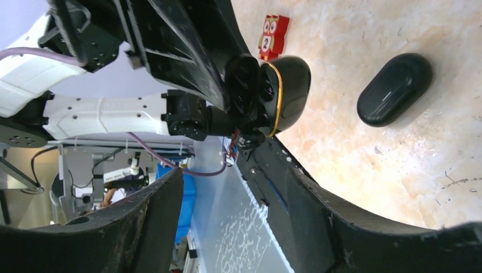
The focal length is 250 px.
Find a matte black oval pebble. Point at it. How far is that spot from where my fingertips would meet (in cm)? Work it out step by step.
Where the fingertips would meet: pixel (234, 172), depth ≈ 14.9 cm
Matte black oval pebble: pixel (401, 82), depth ≈ 18.8 cm
Ahead = object depth − fingertip depth = 18.8 − 14.9 = 3.9 cm
Right of the fingertips ≈ 12.8 cm
Down from the fingertips ≈ -6.3 cm
Distance = √(ahead² + right² + down²) = √(3.9² + 12.8² + (-6.3)²) = 14.8 cm
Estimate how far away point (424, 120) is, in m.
0.19
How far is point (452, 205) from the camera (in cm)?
17.4
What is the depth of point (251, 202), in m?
0.45
